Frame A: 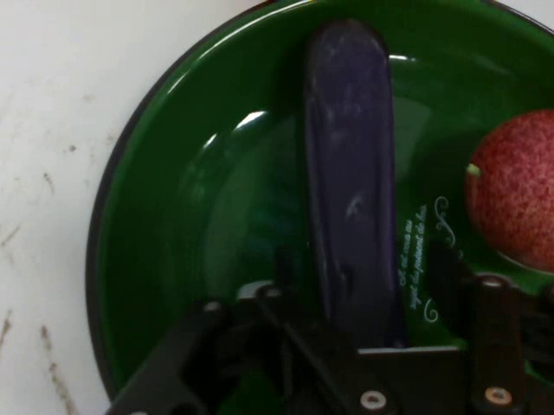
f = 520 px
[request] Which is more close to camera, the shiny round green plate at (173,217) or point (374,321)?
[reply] Between the shiny round green plate at (173,217) and point (374,321), the one more in the foreground is point (374,321).
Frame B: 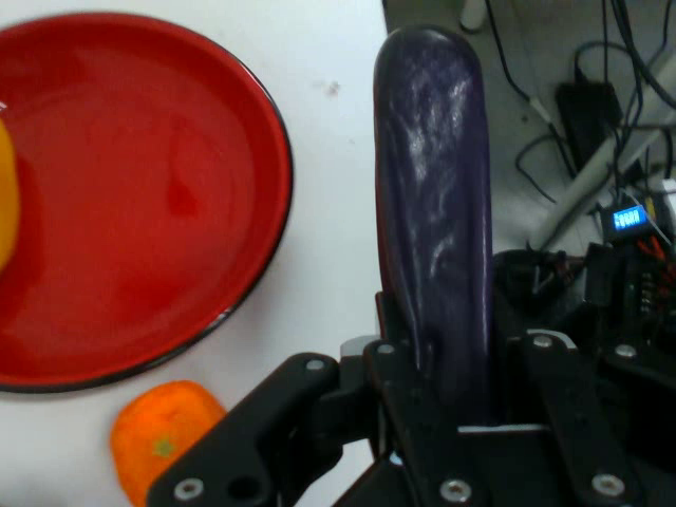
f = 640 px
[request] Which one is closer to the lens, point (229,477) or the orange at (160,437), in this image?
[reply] Between point (229,477) and the orange at (160,437), the one more in the foreground is point (229,477).
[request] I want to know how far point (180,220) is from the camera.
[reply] In this image, the depth of point (180,220) is roughly 15.2 in.
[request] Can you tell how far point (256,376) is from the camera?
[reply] From the viewpoint of this photo, point (256,376) is 14.0 in away.
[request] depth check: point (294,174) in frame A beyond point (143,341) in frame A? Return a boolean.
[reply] true
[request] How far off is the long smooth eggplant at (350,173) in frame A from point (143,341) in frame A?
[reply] The actual distance between point (143,341) in frame A and the long smooth eggplant at (350,173) in frame A is close to 3.9 in.
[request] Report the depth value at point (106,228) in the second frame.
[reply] The depth of point (106,228) in the second frame is 15.0 in.
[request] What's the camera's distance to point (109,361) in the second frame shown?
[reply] The camera sees point (109,361) in the second frame shown at a depth of 12.9 in.
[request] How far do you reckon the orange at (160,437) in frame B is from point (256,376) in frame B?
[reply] The direct distance between the orange at (160,437) in frame B and point (256,376) in frame B works out to 3.0 in.
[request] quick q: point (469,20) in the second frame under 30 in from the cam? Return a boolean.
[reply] false
